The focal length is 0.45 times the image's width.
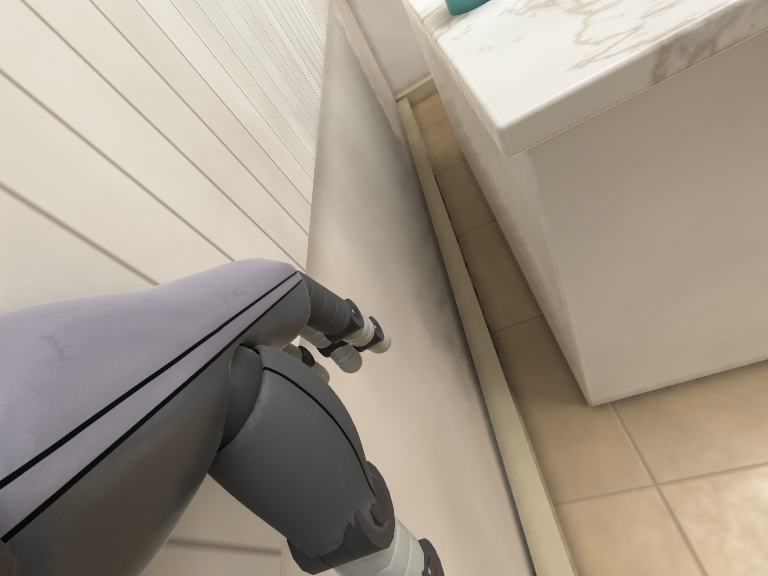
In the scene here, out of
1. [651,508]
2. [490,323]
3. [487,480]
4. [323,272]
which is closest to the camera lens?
[323,272]

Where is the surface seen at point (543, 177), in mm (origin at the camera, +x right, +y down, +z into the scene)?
(182, -126, 409)

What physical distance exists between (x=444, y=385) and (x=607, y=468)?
48.4 centimetres

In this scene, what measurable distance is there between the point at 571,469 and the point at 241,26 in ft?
3.492

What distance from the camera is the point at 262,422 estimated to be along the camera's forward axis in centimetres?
7.0

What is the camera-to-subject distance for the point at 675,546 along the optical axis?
0.715 meters

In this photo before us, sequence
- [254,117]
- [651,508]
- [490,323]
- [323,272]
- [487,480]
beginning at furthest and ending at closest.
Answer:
[490,323] > [651,508] > [487,480] > [323,272] > [254,117]

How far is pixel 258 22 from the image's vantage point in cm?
45.9

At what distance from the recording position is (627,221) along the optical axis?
1.538ft

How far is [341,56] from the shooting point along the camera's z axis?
1.143 metres

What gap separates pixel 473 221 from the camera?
1.529 meters

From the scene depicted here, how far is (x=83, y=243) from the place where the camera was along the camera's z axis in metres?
0.150

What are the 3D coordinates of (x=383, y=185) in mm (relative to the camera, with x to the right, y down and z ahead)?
(-1, -267, 935)

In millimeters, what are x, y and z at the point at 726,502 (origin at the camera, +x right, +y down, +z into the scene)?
(684, 428, 716)

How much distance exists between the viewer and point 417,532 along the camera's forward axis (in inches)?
14.71

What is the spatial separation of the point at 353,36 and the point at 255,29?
1.529 meters

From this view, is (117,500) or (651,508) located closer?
(117,500)

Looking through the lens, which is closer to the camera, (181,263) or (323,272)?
(181,263)

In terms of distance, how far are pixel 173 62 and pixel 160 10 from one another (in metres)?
0.050

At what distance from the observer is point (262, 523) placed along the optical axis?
175mm

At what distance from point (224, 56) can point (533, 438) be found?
102.3 centimetres

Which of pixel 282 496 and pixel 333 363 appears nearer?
pixel 282 496

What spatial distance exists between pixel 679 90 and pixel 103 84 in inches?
18.68
